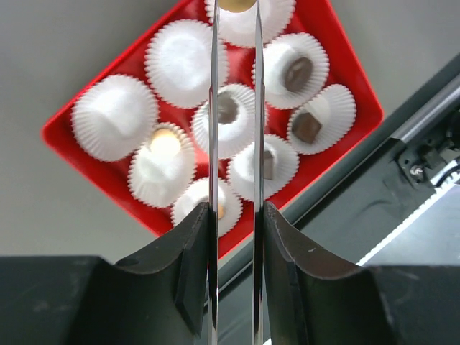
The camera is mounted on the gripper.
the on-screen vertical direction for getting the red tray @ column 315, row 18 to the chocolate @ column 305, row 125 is down
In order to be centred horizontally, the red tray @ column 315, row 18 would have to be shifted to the left.
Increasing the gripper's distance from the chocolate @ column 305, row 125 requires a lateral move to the left.
